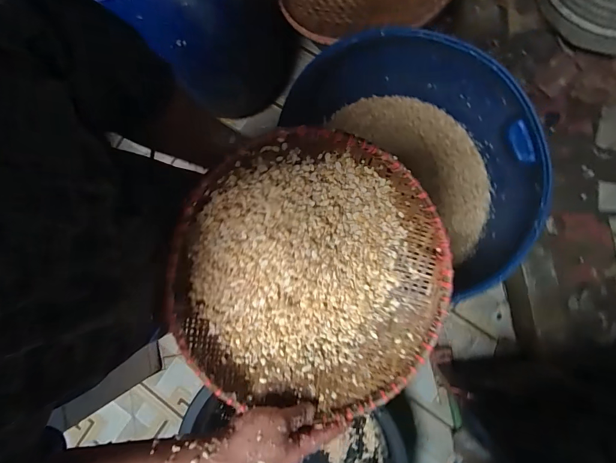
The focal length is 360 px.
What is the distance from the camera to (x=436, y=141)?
42.54 inches

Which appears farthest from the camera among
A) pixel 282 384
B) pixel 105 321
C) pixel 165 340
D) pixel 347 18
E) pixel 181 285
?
pixel 165 340

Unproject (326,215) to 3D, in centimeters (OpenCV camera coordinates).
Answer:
(2.5, -2.1, 47.9)

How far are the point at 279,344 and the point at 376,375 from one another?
0.487 ft

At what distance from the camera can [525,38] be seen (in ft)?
3.617

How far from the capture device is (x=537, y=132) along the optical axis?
0.714 meters

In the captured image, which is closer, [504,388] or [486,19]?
[504,388]

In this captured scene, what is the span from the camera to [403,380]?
1.617ft

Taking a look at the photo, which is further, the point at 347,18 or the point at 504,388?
the point at 347,18

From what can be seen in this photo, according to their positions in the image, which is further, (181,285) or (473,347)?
(473,347)

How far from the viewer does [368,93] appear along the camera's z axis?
1.039 meters

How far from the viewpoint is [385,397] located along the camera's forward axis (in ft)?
1.598

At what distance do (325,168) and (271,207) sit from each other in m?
0.095

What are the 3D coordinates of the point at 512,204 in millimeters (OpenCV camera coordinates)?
(540, -71, 942)

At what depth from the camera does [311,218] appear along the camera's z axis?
46.6 centimetres

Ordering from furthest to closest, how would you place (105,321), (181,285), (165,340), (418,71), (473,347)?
1. (165,340)
2. (473,347)
3. (418,71)
4. (181,285)
5. (105,321)

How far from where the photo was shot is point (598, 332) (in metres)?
1.071

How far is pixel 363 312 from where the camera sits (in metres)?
0.539

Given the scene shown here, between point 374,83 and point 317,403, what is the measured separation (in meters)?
0.838

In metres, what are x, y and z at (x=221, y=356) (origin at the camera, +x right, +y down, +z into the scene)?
(-0.116, 0.168, 0.479)

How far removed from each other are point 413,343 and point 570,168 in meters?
0.981

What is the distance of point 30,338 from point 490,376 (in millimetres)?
1089

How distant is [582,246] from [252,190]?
1126mm
